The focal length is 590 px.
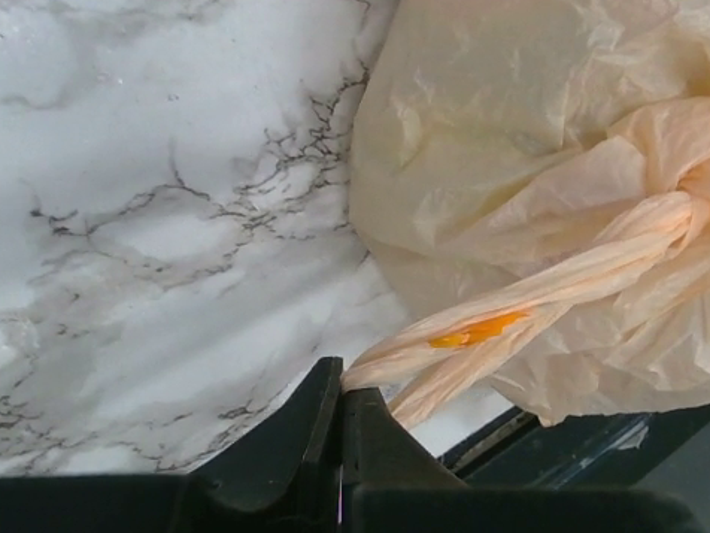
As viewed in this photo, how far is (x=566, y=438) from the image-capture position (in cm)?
41.1

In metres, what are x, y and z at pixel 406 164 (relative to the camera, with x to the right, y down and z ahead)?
(0.021, -0.041, 0.240)

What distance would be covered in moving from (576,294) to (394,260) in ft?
0.391

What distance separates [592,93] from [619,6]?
2.7 cm

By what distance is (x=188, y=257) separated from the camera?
247 mm

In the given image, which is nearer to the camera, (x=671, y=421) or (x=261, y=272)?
(x=261, y=272)

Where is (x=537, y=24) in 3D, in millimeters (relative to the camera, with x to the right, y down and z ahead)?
(62, -81, 200)

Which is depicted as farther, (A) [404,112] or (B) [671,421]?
(B) [671,421]

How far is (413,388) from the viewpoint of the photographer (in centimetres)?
14.8

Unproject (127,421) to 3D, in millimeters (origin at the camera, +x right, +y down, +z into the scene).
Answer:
(-99, 68, 252)

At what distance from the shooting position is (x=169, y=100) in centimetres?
22.8

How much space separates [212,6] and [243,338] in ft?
0.450

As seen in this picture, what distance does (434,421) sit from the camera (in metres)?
0.342

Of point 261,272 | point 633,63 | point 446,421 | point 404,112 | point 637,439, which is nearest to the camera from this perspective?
point 633,63

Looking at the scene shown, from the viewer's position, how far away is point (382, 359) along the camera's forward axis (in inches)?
5.58

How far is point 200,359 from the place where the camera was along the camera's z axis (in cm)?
26.1

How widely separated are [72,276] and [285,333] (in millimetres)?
96

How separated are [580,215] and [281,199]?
0.416 feet

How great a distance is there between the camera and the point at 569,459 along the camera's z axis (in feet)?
1.371

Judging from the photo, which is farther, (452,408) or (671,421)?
(671,421)

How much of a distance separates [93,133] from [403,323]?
172mm

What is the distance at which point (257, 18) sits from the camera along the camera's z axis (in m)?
0.237

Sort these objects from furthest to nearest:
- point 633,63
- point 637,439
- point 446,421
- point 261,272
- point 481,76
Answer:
point 637,439
point 446,421
point 261,272
point 481,76
point 633,63
